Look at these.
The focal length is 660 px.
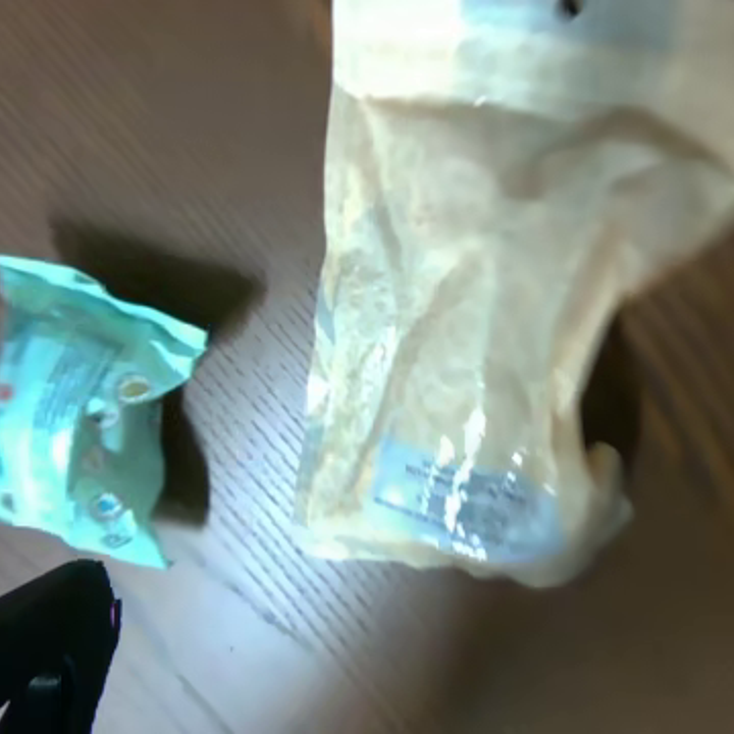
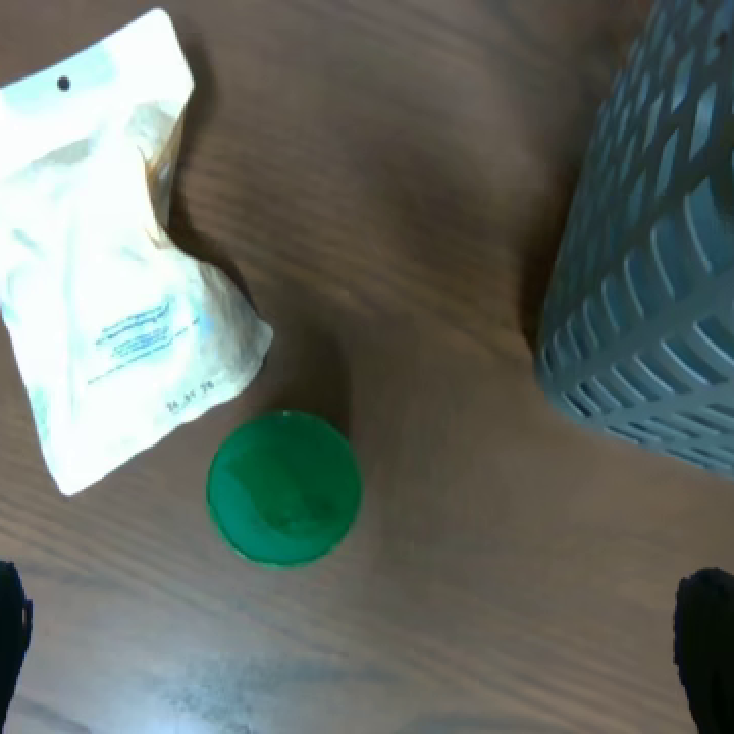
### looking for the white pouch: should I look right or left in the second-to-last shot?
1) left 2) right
2

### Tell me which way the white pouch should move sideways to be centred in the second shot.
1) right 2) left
1

